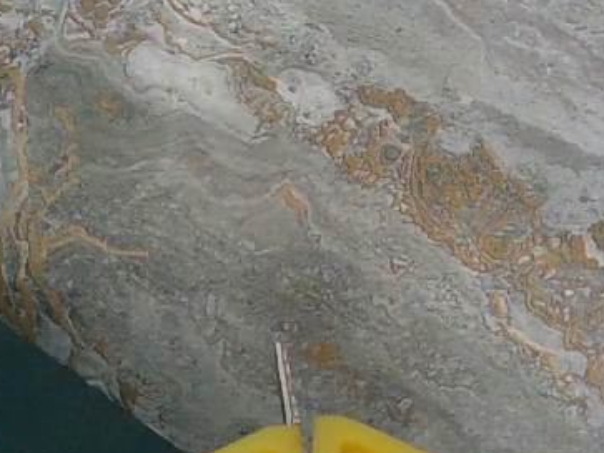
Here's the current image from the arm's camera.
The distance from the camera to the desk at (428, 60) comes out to 17.0 centimeters.
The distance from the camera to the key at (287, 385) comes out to 15.9 centimeters.
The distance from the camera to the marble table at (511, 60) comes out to 17.0 centimeters.
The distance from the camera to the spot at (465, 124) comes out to 16.8 centimeters.
